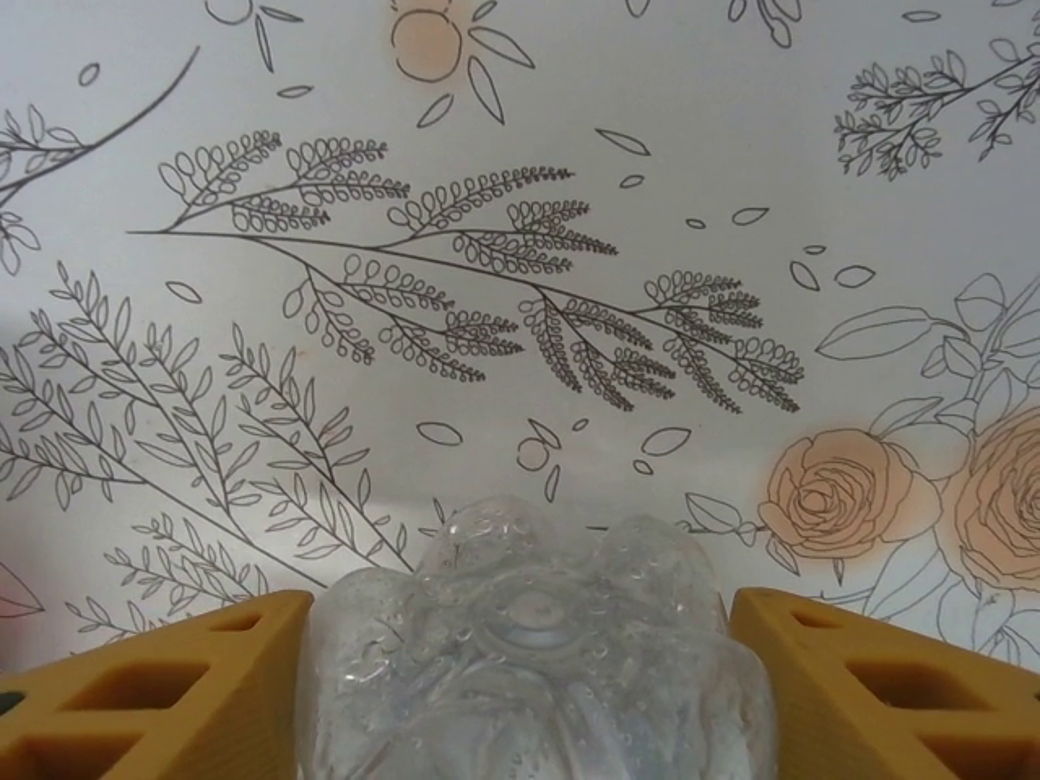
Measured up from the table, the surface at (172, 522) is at 0 cm.
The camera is 11 cm above the table.
